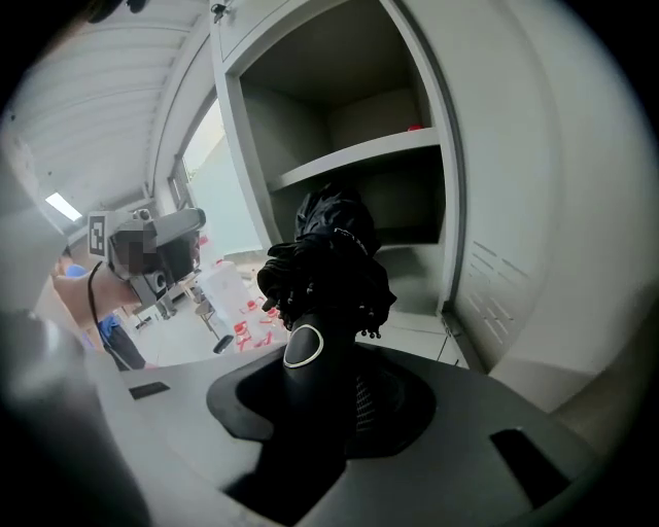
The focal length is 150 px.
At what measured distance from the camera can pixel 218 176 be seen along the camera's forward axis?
4.517 feet

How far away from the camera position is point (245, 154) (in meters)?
0.20

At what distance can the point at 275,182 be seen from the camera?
0.25m

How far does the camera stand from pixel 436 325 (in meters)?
0.18

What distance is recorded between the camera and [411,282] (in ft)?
0.86

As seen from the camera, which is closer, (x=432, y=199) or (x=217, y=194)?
(x=432, y=199)

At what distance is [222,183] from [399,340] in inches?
77.85

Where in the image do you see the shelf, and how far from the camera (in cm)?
(356, 154), 17.5 cm

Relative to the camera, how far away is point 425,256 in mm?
318

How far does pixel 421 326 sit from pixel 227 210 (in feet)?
6.59

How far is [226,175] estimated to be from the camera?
131.3 cm

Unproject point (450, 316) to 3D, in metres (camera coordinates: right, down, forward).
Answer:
(0.149, 0.066, 0.158)

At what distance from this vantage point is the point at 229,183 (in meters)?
1.34

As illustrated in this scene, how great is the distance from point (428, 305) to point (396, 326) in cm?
5.7

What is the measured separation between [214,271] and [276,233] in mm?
1188

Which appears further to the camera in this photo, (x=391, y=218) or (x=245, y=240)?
(x=245, y=240)

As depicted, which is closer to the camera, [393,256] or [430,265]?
[430,265]

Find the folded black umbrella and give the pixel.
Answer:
(327, 264)

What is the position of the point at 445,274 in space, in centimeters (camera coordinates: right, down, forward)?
(12.3, 1.2, 14.3)
